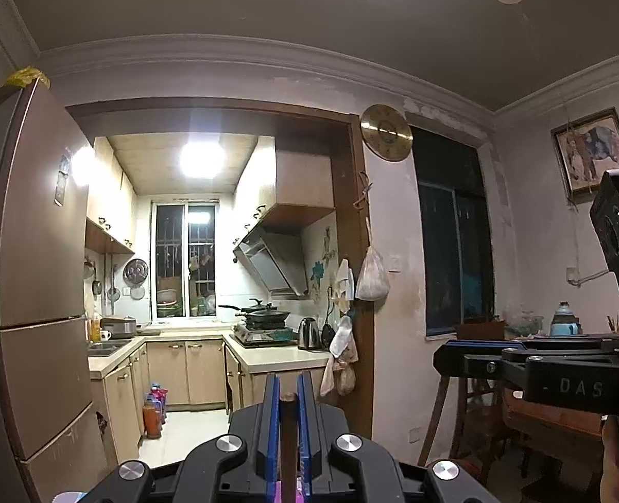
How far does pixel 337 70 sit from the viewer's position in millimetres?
1654

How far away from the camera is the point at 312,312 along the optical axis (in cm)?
222.5

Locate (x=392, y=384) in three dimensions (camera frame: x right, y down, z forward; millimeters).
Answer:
(449, 682, 1525)

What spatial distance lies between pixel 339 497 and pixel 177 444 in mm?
2584

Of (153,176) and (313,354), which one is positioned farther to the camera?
(153,176)

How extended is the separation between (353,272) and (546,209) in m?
1.548

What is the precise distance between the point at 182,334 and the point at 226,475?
3101mm

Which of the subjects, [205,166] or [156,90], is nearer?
[156,90]

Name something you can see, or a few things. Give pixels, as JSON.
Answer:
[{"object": "brown chopstick", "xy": [288, 488]}]

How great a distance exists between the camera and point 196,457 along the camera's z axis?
0.213 ft

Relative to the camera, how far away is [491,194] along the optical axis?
2.148 meters

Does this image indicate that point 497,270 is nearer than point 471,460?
No

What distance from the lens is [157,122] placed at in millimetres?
1431

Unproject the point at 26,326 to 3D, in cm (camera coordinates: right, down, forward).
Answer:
(-74.4, 16.5, 57.0)

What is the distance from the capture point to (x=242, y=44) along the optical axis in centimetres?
145.9

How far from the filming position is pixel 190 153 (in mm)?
2443

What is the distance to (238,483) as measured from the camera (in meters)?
0.060

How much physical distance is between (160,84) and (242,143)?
3.469ft
